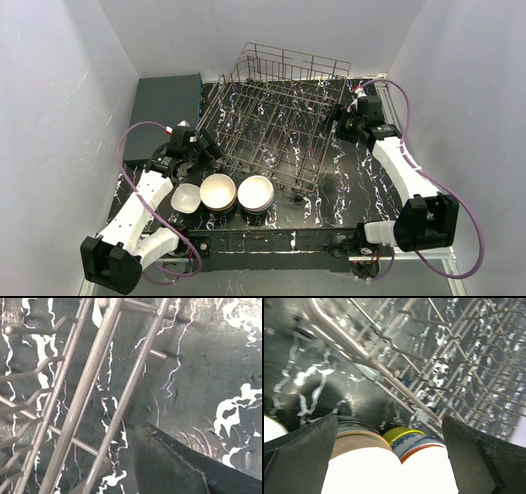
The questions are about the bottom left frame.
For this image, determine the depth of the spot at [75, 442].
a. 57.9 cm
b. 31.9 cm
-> b. 31.9 cm
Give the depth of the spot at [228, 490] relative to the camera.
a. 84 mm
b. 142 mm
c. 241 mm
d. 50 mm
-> a. 84 mm
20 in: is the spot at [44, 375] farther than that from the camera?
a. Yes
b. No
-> b. No
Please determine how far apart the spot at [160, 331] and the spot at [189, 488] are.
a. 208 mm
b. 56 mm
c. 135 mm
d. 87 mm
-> a. 208 mm
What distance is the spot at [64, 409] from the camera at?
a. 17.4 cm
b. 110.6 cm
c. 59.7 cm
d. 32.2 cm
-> d. 32.2 cm
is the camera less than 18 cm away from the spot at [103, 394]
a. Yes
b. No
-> b. No
